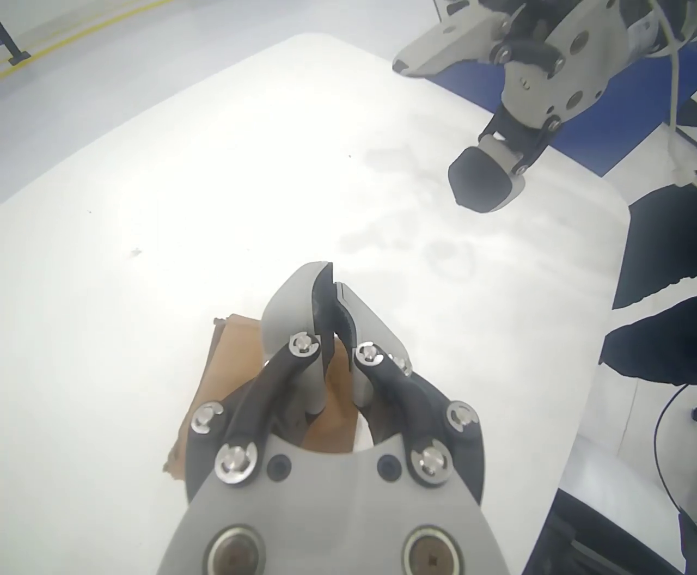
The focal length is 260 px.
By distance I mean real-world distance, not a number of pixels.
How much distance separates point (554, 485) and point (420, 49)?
310 millimetres

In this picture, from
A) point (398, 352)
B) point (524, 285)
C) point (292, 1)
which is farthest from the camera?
point (292, 1)

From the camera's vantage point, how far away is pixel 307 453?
0.060 meters

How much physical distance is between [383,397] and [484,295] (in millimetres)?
217

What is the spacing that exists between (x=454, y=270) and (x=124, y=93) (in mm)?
2070

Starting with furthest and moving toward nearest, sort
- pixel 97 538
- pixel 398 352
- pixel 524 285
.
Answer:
pixel 524 285 → pixel 97 538 → pixel 398 352

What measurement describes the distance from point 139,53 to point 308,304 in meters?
2.475

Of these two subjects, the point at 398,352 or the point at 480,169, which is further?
the point at 480,169

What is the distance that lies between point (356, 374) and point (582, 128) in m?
0.582

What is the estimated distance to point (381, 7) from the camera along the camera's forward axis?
2.011 m

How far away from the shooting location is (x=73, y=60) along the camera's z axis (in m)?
1.500

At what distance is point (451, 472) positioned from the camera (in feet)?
0.185

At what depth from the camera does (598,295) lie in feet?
0.872

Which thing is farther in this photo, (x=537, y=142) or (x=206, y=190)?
(x=206, y=190)

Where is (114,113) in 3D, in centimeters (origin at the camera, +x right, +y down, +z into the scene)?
(-121.7, -93.9, 130.6)

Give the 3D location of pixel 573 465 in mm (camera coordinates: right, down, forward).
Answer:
(482, 367, 491)

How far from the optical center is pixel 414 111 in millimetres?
364

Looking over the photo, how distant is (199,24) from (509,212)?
2.602 metres

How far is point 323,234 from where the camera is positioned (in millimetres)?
268

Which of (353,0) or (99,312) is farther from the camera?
(353,0)

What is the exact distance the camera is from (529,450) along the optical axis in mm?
200

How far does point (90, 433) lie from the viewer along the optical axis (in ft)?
0.596

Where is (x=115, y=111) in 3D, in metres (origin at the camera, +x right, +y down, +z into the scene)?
(-1.218, -0.959, 1.317)
